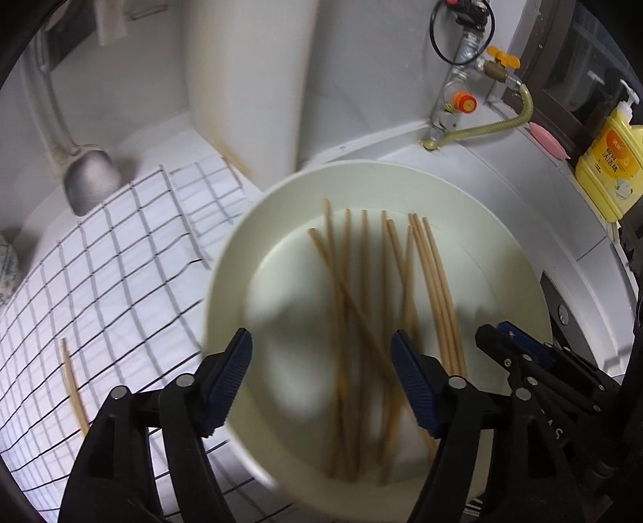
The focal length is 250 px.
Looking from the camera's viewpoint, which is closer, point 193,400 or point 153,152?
point 193,400

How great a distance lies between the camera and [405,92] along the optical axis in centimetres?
26.8

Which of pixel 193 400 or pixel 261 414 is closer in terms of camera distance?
pixel 193 400

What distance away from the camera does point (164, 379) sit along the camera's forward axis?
171 millimetres

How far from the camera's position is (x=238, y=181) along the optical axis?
27.8cm

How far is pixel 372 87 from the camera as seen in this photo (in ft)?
0.742

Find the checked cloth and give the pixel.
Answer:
[101, 266]

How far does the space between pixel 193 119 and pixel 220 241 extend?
261mm

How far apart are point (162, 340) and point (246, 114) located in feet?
0.773

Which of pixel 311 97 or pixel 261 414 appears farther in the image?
pixel 311 97

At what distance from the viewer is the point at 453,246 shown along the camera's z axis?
247mm

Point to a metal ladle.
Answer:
(89, 181)

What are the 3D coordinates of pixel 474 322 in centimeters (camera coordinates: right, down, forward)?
(15.2, 5.3, 20.7)

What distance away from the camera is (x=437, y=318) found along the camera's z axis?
20.2cm

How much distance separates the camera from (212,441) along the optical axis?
0.152 metres

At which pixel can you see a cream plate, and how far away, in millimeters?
(233, 258), 162 millimeters

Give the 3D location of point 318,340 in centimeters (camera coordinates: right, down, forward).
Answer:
(-0.2, 5.5, 18.4)

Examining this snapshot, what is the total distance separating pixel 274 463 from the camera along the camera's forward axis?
10.8cm

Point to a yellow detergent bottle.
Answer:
(611, 153)

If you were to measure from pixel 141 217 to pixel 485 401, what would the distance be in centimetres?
34.3

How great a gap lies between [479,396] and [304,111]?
0.244 meters
